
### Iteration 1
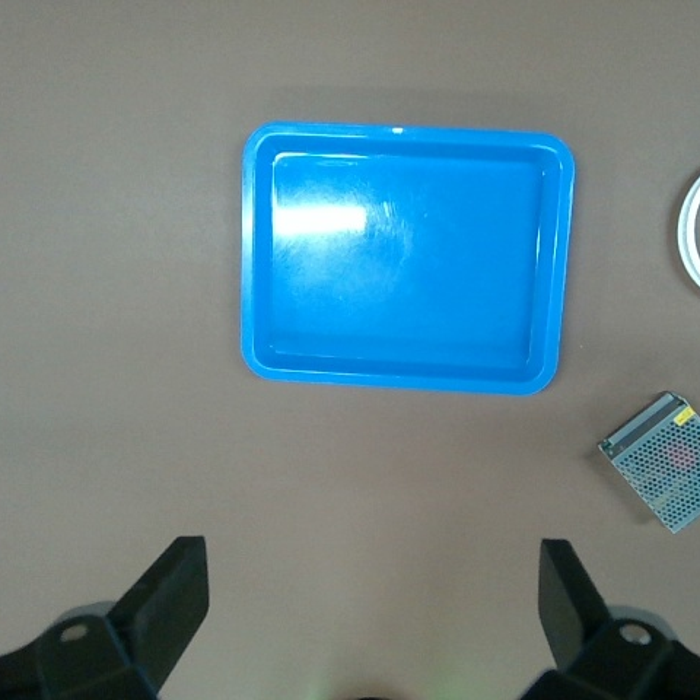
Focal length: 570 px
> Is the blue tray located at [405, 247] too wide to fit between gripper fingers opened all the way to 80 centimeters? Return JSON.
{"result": false}

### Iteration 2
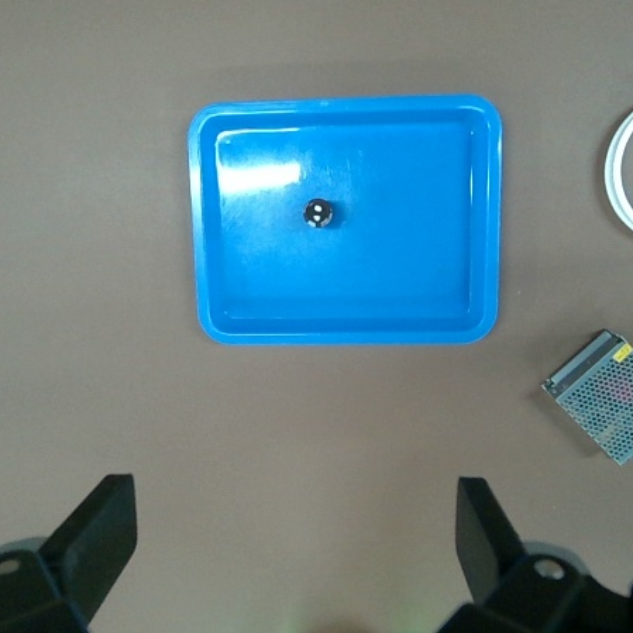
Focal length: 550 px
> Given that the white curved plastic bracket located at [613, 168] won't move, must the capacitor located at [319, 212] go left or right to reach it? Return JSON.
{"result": "right"}
